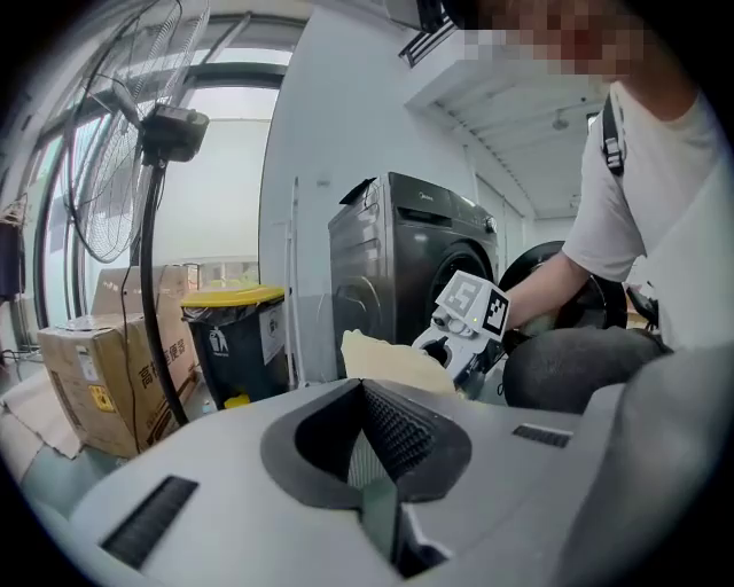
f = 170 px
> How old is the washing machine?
I can't tell its age from the photo.
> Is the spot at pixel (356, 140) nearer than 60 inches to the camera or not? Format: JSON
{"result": true}
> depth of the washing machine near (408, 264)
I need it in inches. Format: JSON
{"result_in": 14.9}
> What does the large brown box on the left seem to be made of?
Cardboard
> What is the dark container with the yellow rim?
A trash bin
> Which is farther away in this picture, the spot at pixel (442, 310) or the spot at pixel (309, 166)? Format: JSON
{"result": "spot at pixel (309, 166)"}
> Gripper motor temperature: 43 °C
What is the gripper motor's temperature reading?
The gripper motor temperature reads 43 °C.
